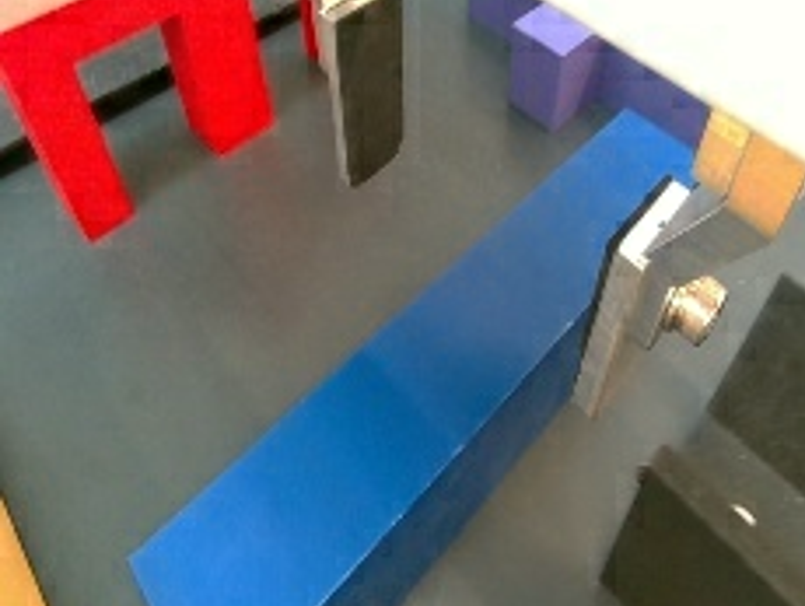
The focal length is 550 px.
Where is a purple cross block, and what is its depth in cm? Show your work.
Position in the image: (551, 61)
Edges: (512, 41), (587, 92)
Size in the image = sqrt((587 - 512)^2 + (92 - 41)^2) = 91 px
Physical size ≈ 4.2 cm
Distance from the camera = focal length * physical size / size in the image = 550 * 4.2 / 91 = 25.4 cm
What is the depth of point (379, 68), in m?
0.136
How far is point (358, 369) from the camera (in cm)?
14.9
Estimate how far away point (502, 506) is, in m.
0.170
